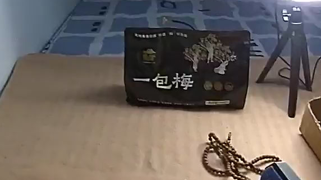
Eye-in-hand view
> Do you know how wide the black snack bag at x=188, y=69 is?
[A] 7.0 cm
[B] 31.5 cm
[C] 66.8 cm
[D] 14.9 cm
[D]
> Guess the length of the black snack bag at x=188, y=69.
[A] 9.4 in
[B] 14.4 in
[A]
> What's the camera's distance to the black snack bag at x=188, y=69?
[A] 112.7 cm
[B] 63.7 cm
[B]
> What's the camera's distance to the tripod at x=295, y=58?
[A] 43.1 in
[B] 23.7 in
[B]
